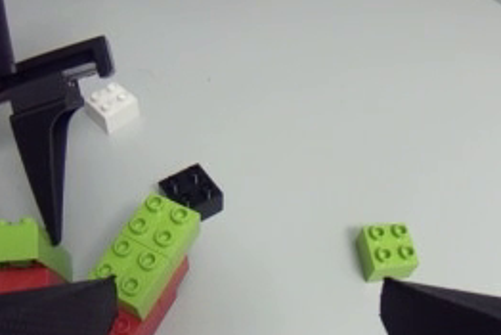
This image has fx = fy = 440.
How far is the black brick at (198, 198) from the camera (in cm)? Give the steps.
Real span ≈ 3.7 cm
Opposite edges: (175, 175), (215, 215)
Span in the image = sqrt((215 - 175)^2 + (215 - 175)^2) = 57 px
Depth = focal length * real span / span in the image = 440 * 3.7 / 57 = 28.6 cm
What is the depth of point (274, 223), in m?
0.288
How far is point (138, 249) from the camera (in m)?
0.215
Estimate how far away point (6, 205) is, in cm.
28.0
